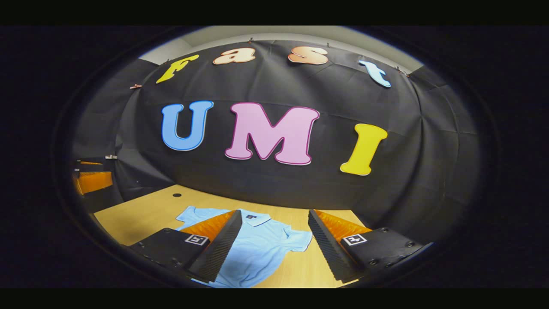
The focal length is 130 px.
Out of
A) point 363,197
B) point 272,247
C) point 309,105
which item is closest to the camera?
point 272,247

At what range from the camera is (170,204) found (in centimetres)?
49.9

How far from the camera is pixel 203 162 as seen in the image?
1.948ft

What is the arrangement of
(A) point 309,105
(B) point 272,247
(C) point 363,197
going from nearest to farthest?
(B) point 272,247
(A) point 309,105
(C) point 363,197

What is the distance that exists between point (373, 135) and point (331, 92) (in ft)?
1.01

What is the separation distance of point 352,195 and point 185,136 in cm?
98.3

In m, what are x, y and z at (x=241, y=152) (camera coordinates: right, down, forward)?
(-0.144, -0.063, 0.553)

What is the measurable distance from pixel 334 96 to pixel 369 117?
208 mm

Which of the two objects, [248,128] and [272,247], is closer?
[272,247]

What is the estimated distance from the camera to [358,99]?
0.41 meters

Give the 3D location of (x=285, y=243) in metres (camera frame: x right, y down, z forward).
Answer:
(0.041, 0.343, 0.411)

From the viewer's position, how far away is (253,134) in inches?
20.54

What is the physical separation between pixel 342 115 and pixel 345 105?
5.6 cm

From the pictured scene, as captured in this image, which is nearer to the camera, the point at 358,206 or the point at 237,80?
the point at 237,80

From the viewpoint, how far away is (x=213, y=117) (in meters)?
0.51

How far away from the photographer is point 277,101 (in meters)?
0.47

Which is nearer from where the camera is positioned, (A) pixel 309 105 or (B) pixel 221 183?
(A) pixel 309 105

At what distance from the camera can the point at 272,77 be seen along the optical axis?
1.391 ft

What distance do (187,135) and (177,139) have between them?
7.7 centimetres

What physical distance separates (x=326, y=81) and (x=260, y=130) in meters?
0.39

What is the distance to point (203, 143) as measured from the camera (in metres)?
0.55

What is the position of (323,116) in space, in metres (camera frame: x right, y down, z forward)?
(0.202, -0.225, 0.474)

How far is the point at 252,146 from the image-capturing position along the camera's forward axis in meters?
0.55
